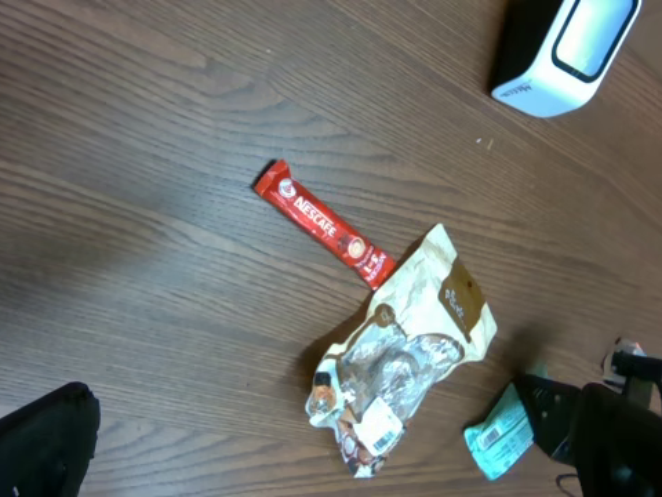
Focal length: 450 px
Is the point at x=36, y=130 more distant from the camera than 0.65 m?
No.
